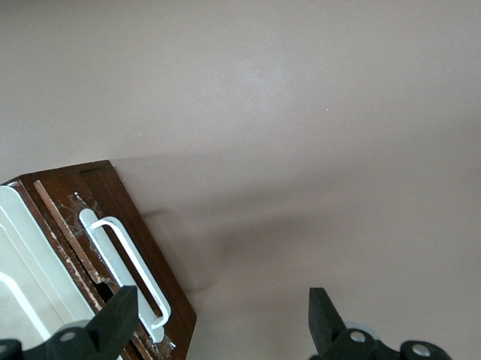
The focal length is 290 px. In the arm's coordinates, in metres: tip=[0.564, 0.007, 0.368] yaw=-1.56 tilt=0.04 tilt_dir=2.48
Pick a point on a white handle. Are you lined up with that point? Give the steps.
White handle: at (152, 322)
Where the gripper would land: (239, 172)
Error right in the image: about -0.114 m
Error up in the image: about -0.175 m
Image right, in the arm's axes = (cos(yaw), sin(yaw)) = (cos(-1.56), sin(-1.56)) = (0.011, -1.000)
Image up, in the arm's axes = (-sin(yaw), cos(yaw)) = (1.000, 0.011)
Move = error right * image right + error up * image up = -0.114 * (0.011, -1.000) + (-0.175) * (1.000, 0.011) = (-0.176, 0.112) m
Goal = tip + move = (0.564, 0.007) + (-0.176, 0.112) = (0.388, 0.119) m
Length of the move = sqrt((-0.176)^2 + 0.112^2) = 0.209 m
Lined up (within 0.02 m)? 0.209 >= 0.02, so no
